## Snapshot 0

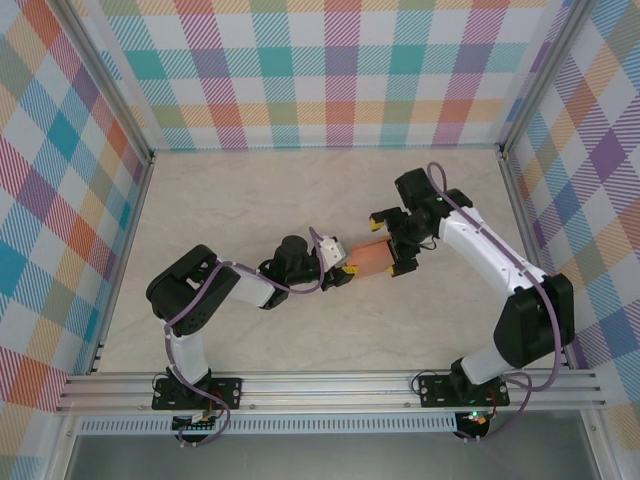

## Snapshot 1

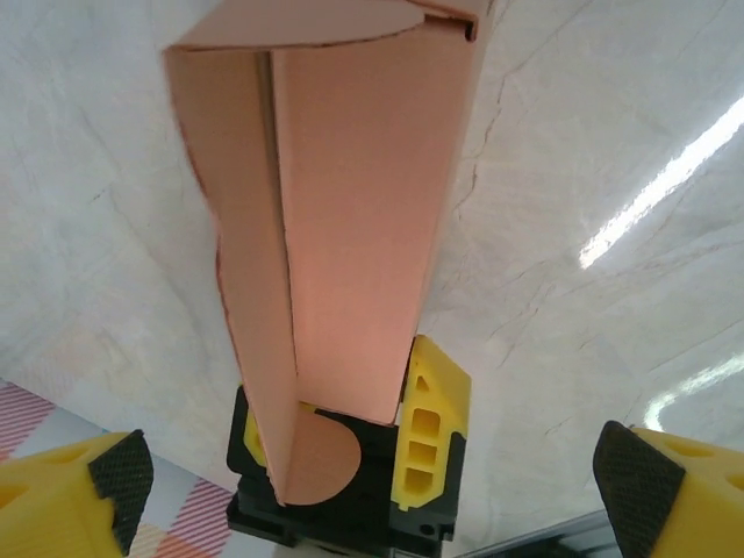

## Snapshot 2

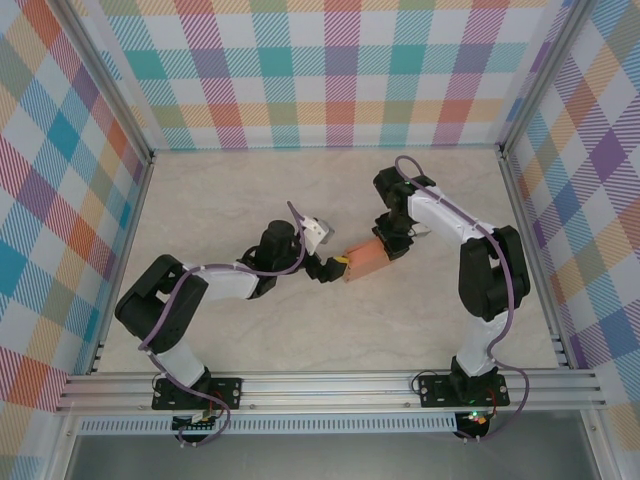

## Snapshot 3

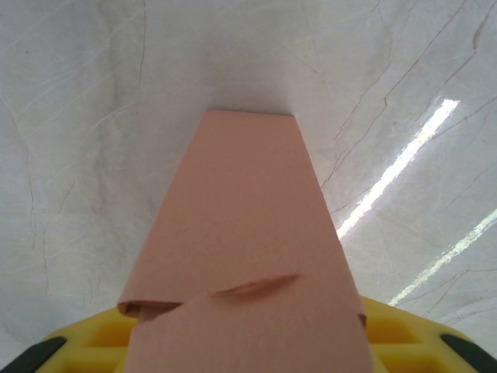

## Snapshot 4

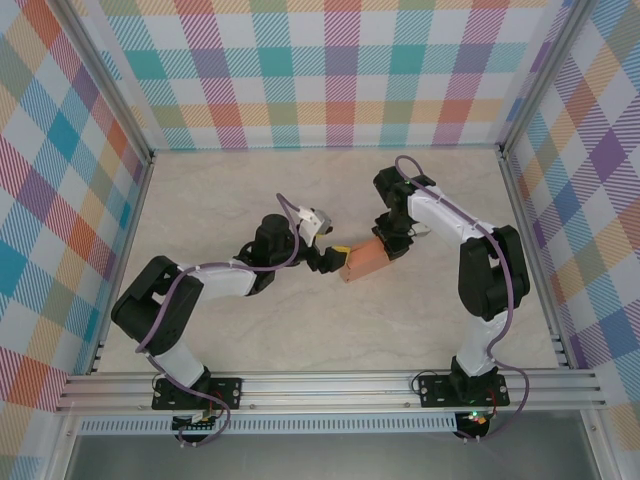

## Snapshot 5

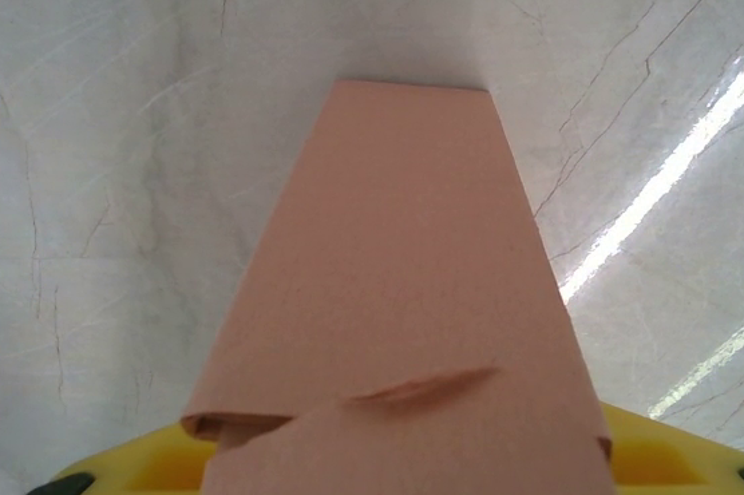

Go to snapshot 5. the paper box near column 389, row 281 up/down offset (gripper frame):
Up: 3.3 centimeters
